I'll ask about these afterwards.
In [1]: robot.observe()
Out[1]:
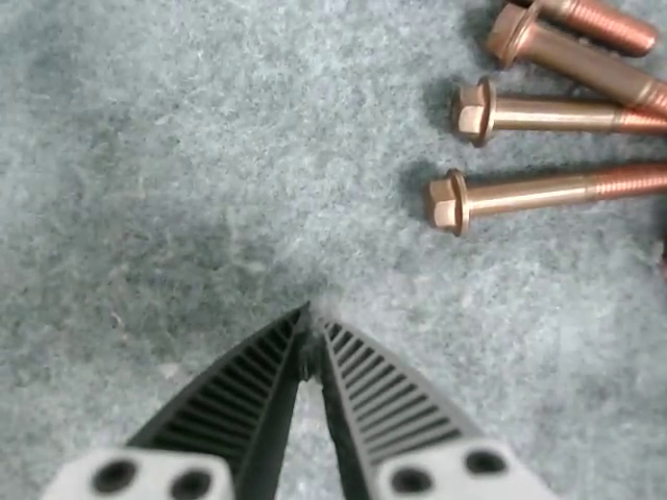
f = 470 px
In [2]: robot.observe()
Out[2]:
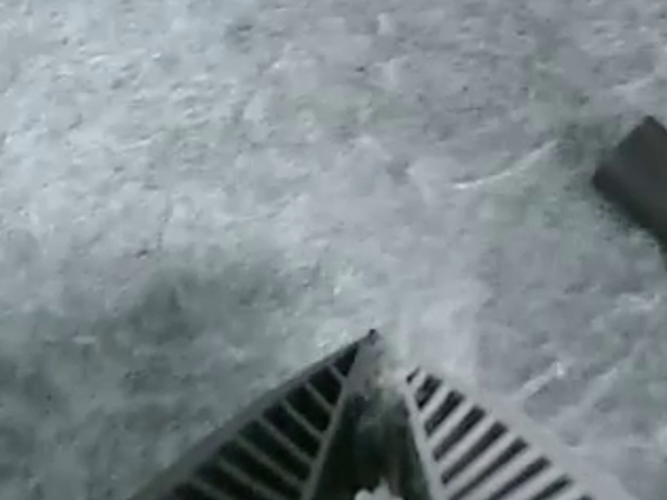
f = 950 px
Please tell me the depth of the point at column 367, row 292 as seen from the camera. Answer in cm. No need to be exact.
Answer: About 18 centimetres.
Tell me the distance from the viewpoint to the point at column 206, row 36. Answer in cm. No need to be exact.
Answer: About 20 centimetres.
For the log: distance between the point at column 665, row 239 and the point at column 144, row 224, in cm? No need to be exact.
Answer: About 10 centimetres.
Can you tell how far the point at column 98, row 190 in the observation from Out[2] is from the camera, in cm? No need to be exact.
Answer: About 19 centimetres.
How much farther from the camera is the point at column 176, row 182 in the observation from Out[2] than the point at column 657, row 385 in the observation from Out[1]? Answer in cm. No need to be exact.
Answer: 5 centimetres.
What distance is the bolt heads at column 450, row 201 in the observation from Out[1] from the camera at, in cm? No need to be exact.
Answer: About 14 centimetres.
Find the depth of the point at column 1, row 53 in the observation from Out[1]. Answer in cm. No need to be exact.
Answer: About 16 centimetres.
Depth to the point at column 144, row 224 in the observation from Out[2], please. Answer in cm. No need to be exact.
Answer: About 19 centimetres.
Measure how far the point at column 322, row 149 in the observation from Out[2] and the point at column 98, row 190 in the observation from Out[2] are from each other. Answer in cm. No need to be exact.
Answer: About 4 centimetres.
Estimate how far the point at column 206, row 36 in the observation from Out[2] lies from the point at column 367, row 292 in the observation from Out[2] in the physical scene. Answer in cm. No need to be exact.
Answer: About 7 centimetres.
